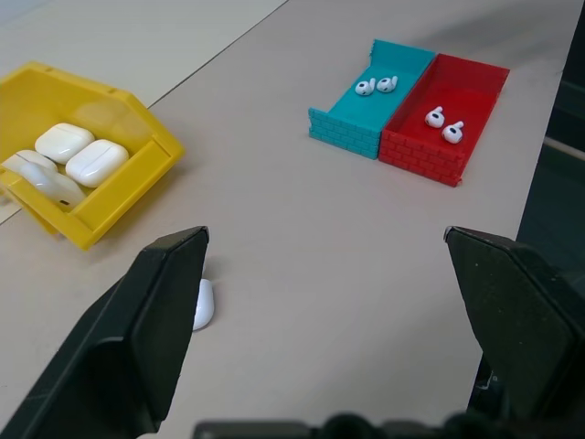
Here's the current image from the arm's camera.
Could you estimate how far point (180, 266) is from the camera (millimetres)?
approximately 80 mm
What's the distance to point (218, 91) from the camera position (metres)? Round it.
approximately 0.40 m
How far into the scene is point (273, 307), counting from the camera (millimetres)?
approximately 243 mm
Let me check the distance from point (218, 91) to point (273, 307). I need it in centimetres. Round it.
approximately 26 cm
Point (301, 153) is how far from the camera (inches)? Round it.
approximately 13 in
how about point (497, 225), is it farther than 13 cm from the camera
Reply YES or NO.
YES
